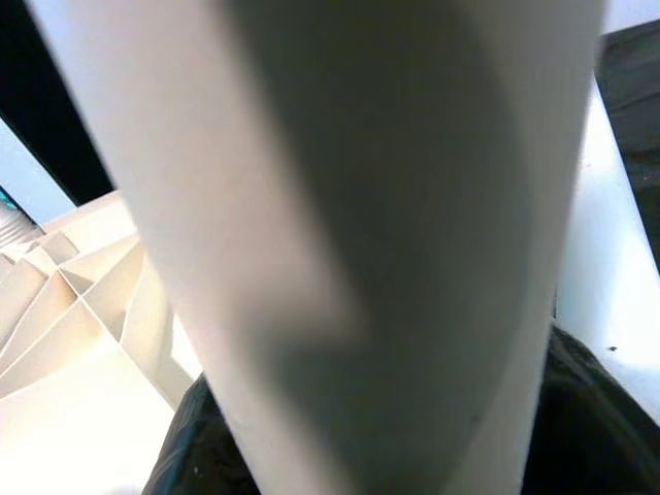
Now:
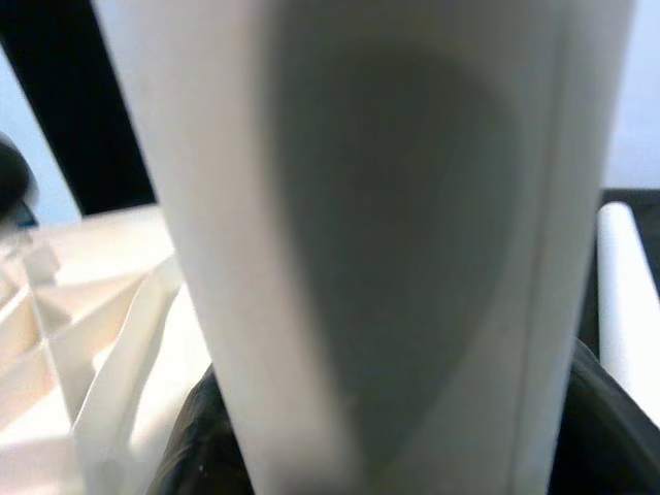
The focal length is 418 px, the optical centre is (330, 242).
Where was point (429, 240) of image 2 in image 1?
out of view
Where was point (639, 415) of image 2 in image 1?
on the gripper
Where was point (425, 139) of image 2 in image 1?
out of view
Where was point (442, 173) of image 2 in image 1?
out of view
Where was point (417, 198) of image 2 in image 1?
out of view
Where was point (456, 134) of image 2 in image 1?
out of view
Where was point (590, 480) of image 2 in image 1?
on the gripper
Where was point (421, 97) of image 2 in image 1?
out of view
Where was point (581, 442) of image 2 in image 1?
on the gripper
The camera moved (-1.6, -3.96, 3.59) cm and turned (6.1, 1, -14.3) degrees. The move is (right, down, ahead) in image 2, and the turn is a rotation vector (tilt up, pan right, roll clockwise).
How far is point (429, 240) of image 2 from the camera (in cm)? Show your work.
In image 1: out of view, so can't triangulate
Depth by eye ~ 4.5 cm
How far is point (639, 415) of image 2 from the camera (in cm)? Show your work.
In image 1: it moves with the camera, so can't triangulate
Depth by eye ~ 6.1 cm
